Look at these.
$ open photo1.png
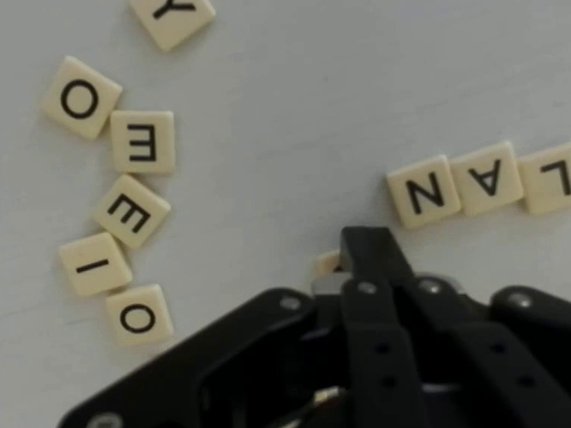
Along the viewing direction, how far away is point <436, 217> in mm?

It's roughly 173 mm from the lens.

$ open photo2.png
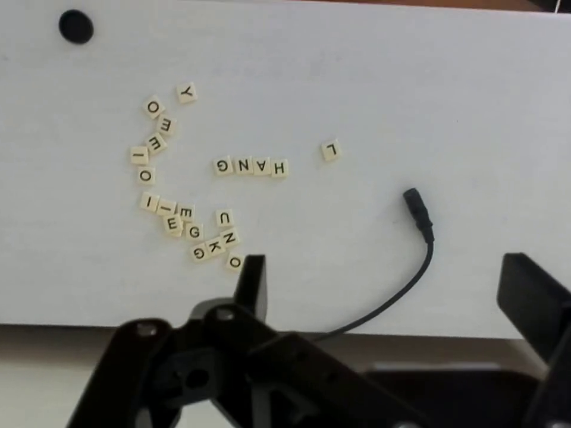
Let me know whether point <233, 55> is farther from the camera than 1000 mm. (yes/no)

no

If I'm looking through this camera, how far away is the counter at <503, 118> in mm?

Estimated at 462 mm.

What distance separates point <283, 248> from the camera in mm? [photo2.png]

Somewhere near 495 mm.

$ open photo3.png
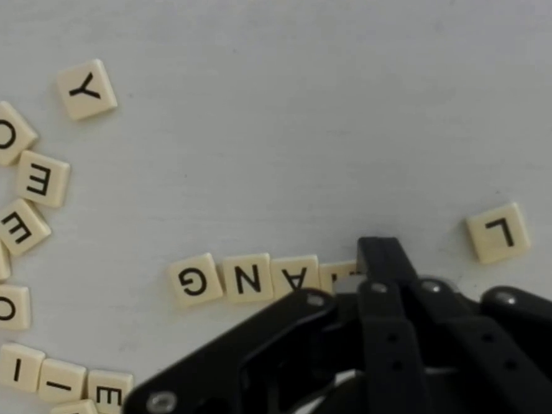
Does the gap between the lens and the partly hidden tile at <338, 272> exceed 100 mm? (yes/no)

yes

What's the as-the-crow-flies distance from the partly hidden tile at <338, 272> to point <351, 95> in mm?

Best guess: 68 mm.

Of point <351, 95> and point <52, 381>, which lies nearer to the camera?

Should be point <351, 95>.

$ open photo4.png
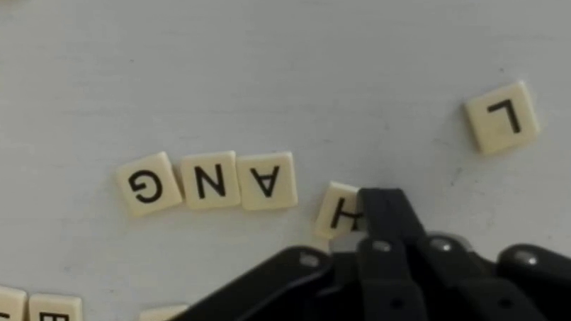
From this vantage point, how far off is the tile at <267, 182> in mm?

About 176 mm.

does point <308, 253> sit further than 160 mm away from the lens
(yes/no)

no

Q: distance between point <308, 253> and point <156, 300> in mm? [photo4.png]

I get 95 mm.

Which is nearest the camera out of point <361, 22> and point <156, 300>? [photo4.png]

That's point <361, 22>.

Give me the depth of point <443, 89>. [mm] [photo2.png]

Around 459 mm.

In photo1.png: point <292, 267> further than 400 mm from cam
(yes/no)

no

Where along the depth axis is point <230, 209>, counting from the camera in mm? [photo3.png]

Roughly 181 mm from the viewpoint.

